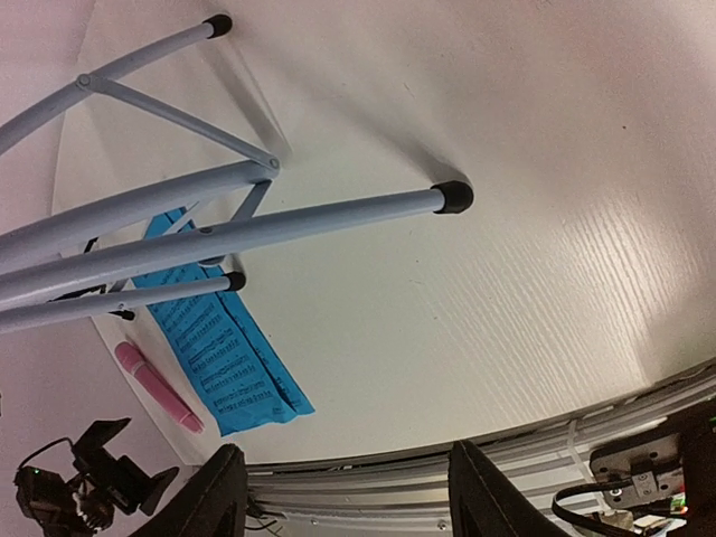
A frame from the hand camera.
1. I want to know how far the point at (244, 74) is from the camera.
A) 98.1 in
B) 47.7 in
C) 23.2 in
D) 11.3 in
D
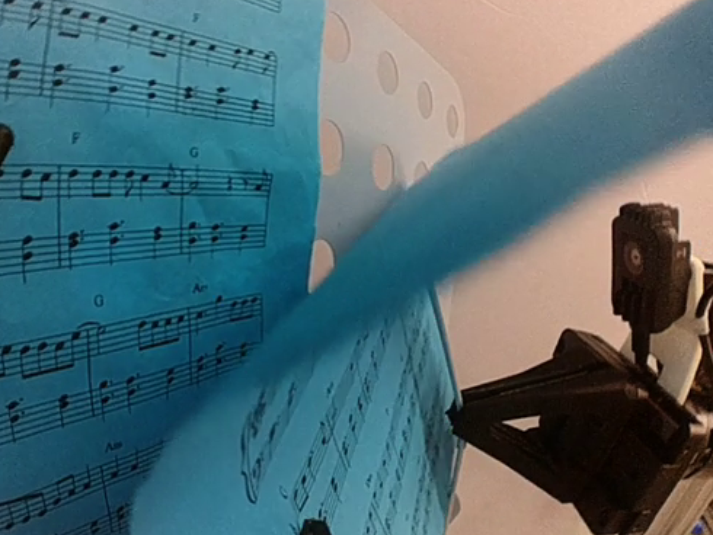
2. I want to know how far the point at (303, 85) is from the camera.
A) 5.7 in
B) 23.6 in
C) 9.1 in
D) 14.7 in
A
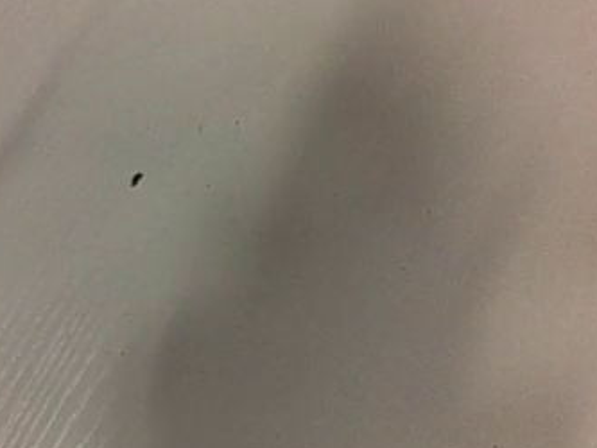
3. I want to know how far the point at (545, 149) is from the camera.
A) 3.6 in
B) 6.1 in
B
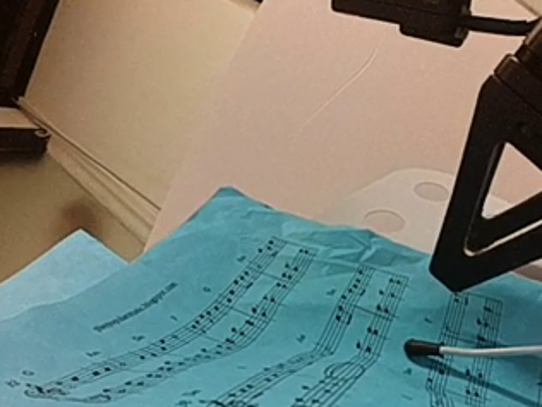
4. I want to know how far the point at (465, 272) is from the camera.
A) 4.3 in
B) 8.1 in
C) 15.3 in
B
